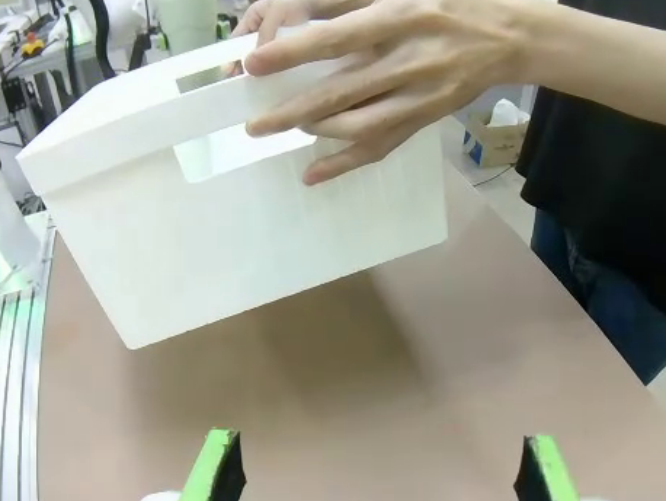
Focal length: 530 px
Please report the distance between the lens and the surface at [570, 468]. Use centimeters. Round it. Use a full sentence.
From the viewpoint of this photo, the surface at [570, 468] is 40 cm away.
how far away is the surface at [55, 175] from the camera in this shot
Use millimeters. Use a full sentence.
From the viewpoint of this photo, the surface at [55, 175] is 269 mm away.
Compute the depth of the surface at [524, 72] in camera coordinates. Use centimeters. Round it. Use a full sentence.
The camera is separated from the surface at [524, 72] by 28 cm.
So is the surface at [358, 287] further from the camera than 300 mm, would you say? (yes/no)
yes
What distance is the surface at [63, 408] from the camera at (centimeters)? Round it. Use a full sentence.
The surface at [63, 408] appears at a camera distance of 47 cm.
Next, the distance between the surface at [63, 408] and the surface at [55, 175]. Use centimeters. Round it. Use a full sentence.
The surface at [63, 408] and the surface at [55, 175] sit about 31 cm from each other.
